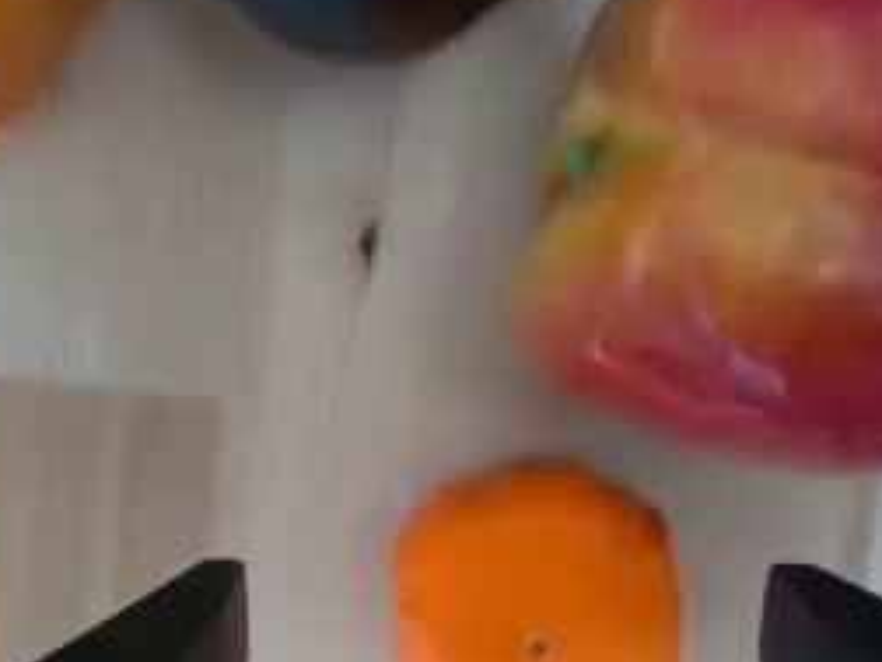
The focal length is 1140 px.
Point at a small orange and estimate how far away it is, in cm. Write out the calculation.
Location: (533, 579)
Opposite edges: (397, 621), (680, 621)
Apparent size = 680 - 397 = 283 px
Real size ≈ 3.6 cm
Depth = focal length × real size / apparent size = 1140 × 3.6 / 283 = 14.5 cm
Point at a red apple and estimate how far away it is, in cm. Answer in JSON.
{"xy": [824, 148], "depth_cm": 11.1}
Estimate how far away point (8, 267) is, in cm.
16.6
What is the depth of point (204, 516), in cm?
16.8
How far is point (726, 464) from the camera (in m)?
0.17
